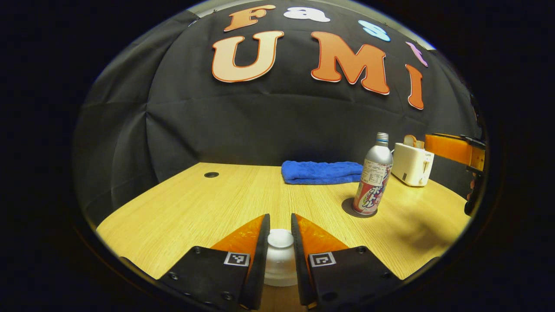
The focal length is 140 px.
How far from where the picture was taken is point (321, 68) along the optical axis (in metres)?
0.397

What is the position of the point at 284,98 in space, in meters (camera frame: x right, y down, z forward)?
(0.025, -0.263, 0.474)

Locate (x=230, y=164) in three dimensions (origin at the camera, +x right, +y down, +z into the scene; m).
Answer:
(-0.215, 0.023, 0.601)

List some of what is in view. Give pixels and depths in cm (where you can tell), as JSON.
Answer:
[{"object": "white lid", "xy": [280, 238], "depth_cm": 9.9}, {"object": "wooden counter", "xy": [208, 208], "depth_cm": 27.3}, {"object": "white teacup", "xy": [279, 271]}]

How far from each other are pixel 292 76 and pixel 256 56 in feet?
0.595

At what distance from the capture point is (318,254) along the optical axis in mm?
65

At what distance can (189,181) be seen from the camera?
0.403 meters

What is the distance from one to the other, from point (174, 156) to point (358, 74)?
0.909 m

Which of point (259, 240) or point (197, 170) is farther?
point (197, 170)

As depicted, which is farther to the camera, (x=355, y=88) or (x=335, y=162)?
(x=335, y=162)

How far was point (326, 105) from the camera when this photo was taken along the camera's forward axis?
46.9 cm

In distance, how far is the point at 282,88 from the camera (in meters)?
0.457

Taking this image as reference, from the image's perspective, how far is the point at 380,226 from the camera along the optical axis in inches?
7.49

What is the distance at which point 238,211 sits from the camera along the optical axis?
0.905 feet

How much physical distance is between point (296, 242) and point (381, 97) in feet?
2.114

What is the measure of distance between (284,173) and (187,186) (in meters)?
0.332

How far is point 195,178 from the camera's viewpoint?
1.424 ft

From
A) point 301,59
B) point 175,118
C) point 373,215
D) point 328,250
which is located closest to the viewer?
point 328,250
